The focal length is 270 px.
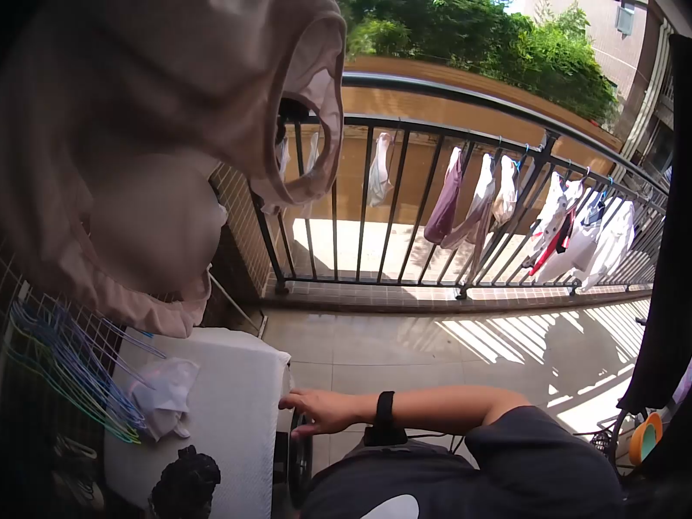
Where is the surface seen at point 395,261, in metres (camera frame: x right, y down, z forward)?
(0.344, 0.014, 1.830)

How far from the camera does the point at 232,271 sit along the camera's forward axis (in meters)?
1.45

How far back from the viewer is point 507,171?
37.66 inches

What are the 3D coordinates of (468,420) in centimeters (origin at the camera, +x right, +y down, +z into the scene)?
(17.4, 23.4, 30.1)

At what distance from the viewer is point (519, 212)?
40.53 inches

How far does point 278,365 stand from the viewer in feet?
2.07

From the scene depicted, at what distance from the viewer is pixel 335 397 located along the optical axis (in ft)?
1.26

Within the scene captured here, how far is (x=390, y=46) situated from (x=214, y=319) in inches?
159.76

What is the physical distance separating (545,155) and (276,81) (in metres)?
1.10

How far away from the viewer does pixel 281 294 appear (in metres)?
1.64

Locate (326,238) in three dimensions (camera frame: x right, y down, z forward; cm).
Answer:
(-20.0, -21.4, 268.8)

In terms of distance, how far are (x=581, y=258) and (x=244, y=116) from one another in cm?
154.3

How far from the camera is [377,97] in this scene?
3.66m

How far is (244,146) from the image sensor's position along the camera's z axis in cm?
15.2

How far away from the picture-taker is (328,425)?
1.162 feet
